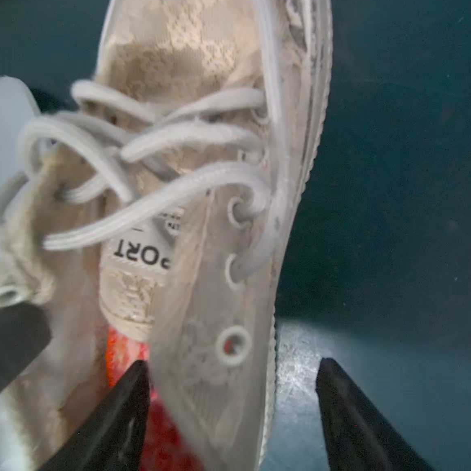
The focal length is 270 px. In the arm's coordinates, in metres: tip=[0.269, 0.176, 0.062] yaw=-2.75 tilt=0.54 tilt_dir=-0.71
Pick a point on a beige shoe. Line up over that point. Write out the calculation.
Beige shoe: at (148, 228)
Going straight down, the gripper lands at: (251, 325)
Gap right in the picture ≈ -0.021 m
Gap up in the picture ≈ 0.049 m
Picture right, in the arm's axes = (cos(yaw), sin(yaw)) = (cos(-2.75), sin(-2.75)) = (-0.924, -0.382)
Picture up, in the arm's axes = (-sin(yaw), cos(yaw)) = (0.382, -0.924)
Move = gap right × picture right + gap up × picture up = -0.021 × (-0.924, -0.382) + 0.049 × (0.382, -0.924) = (0.038, -0.037) m
Target = tip + move = (0.269, 0.176) + (0.038, -0.037) = (0.307, 0.139) m
Length of the move = √(0.038² + (-0.037)²) = 0.053 m
Already lined up (within 0.02 m)? 0.053 ≥ 0.02, so no
